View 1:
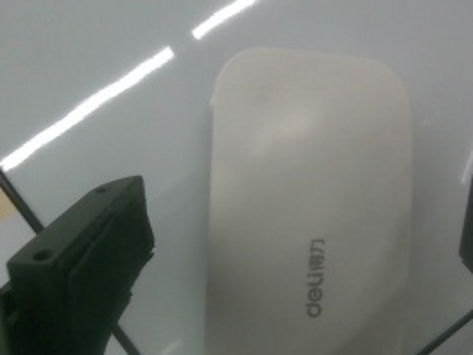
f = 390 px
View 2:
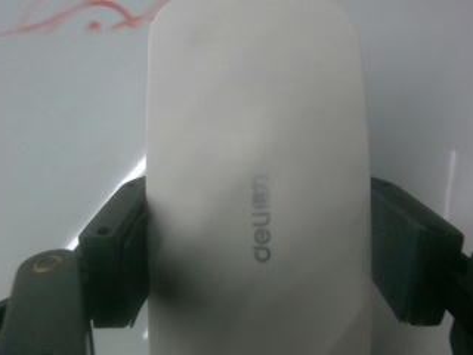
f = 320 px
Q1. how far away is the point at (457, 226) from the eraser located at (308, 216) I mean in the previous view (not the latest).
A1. Estimated: 6.9 centimetres.

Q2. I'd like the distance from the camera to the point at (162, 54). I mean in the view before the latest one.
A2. Roughly 12.7 centimetres.

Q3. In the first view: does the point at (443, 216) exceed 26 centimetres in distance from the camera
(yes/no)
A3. no

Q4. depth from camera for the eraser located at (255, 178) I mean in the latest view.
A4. The camera is 8.8 centimetres from the eraser located at (255, 178).

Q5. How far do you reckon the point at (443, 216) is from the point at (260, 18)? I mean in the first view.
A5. roughly 9.8 centimetres

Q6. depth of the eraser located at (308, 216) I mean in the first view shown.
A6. The eraser located at (308, 216) sits about 11.4 centimetres away.

